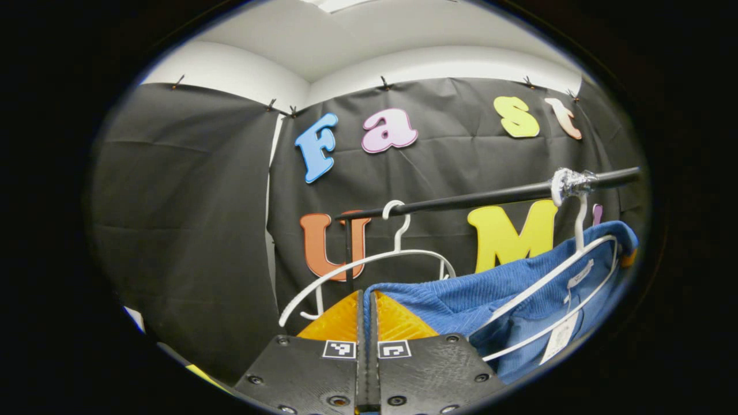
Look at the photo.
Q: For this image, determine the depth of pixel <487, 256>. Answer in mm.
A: That's 445 mm.
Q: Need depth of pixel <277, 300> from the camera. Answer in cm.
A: 69.0 cm, roughly.
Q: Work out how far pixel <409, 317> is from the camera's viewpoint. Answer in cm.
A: I'd estimate 9.5 cm.
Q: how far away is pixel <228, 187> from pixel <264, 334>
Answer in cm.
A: They're about 75.1 cm apart.
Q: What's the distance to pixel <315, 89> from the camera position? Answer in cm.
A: Its depth is about 146.6 cm.
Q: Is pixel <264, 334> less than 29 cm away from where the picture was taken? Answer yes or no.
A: No
